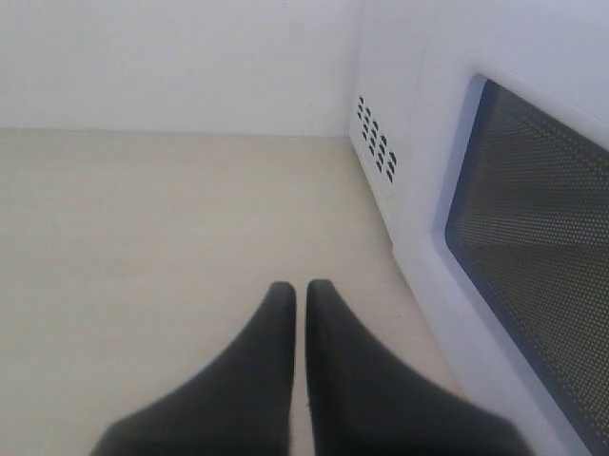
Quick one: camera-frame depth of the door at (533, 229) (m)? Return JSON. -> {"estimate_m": 0.249}
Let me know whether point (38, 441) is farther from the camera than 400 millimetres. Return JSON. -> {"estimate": false}
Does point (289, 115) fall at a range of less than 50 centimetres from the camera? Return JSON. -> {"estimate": false}
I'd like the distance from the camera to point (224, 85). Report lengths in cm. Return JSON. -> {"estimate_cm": 63.0}
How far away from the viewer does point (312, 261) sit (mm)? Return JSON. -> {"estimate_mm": 437}
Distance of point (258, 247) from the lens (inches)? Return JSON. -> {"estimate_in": 17.7}
